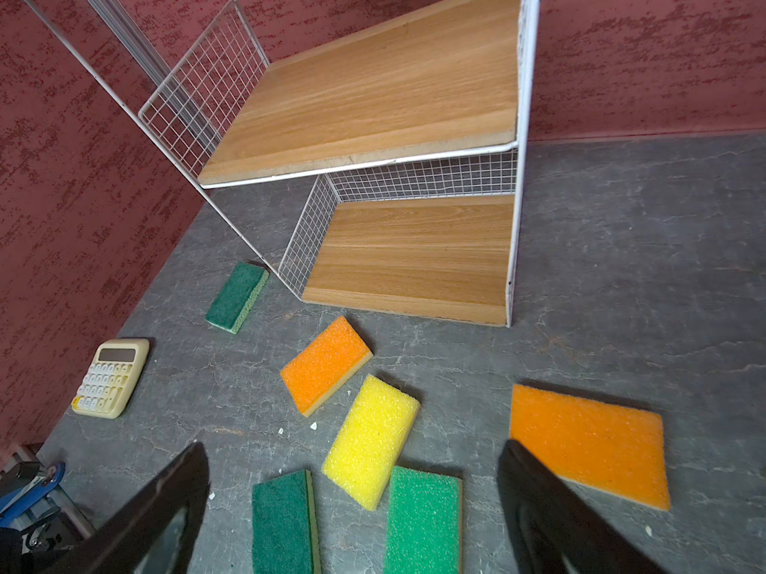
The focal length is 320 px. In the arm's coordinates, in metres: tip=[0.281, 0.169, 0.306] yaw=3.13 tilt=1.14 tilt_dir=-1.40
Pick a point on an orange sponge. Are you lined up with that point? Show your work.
Orange sponge: at (597, 443)
Spot straight below the gripper: (457, 509)
Gap right in the image: about 0.131 m
Gap up in the image: about 0.041 m
Image right, in the arm's axes = (cos(yaw), sin(yaw)) = (cos(3.13), sin(3.13)) = (-1.000, 0.012)
Image up, in the arm's axes = (-sin(yaw), cos(yaw)) = (-0.012, -1.000)
Move = gap right * image right + gap up * image up = 0.131 * (-1.000, 0.012) + 0.041 * (-0.012, -1.000) = (-0.131, -0.039) m
Target = tip + move = (0.281, 0.169) + (-0.131, -0.039) = (0.150, 0.130) m
Distance to move = sqrt((-0.131)^2 + (-0.039)^2) = 0.137 m
Lined up (within 0.02 m)? 0.137 >= 0.02, so no
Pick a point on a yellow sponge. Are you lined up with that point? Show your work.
Yellow sponge: at (370, 439)
Spot straight below the gripper: (457, 509)
Gap right in the image: about -0.080 m
Gap up in the image: about 0.062 m
Image right, in the arm's axes = (cos(yaw), sin(yaw)) = (cos(3.13), sin(3.13)) = (-1.000, 0.012)
Image up, in the arm's axes = (-sin(yaw), cos(yaw)) = (-0.012, -1.000)
Move = gap right * image right + gap up * image up = -0.080 * (-1.000, 0.012) + 0.062 * (-0.012, -1.000) = (0.079, -0.063) m
Target = tip + move = (0.281, 0.169) + (0.079, -0.063) = (0.360, 0.106) m
Distance to move = sqrt(0.079^2 + (-0.063)^2) = 0.101 m
Lined up (within 0.02 m)? 0.101 >= 0.02, so no
